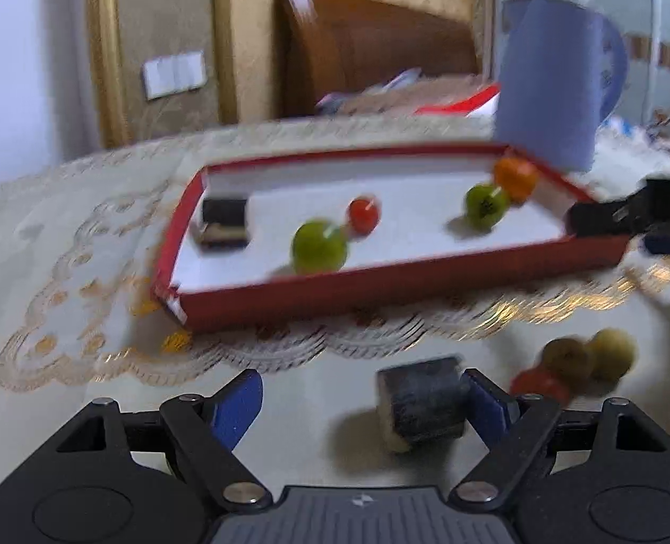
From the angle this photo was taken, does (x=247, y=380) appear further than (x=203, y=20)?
No

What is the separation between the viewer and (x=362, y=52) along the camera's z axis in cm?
134.3

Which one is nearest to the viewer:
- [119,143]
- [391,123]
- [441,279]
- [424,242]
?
[441,279]

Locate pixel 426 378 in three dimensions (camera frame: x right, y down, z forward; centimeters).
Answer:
(3.1, 3.6, 13.0)

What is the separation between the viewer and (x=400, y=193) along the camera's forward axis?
1.156 ft

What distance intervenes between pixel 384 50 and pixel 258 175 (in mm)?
1412

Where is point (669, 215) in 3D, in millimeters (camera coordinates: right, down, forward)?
(140, -25, 123)

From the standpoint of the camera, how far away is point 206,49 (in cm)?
89.8

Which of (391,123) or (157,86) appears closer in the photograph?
(391,123)

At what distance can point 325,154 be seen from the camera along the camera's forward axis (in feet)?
1.179

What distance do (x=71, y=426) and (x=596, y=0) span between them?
3.974 metres

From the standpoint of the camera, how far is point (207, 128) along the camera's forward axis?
99.7 centimetres

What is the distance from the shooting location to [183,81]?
34.49 inches

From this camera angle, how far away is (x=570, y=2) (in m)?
0.329

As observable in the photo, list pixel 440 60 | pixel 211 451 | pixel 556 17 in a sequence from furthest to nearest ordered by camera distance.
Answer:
1. pixel 440 60
2. pixel 556 17
3. pixel 211 451

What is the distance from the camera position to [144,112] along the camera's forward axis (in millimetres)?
822

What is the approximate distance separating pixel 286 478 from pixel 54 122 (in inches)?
37.65

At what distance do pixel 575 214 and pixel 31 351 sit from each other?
318mm

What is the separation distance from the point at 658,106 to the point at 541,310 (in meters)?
3.720

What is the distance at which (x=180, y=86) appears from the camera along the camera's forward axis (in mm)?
874

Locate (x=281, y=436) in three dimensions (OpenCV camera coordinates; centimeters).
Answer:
(-2.3, 6.8, 15.5)

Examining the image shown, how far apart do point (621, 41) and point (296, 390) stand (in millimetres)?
596
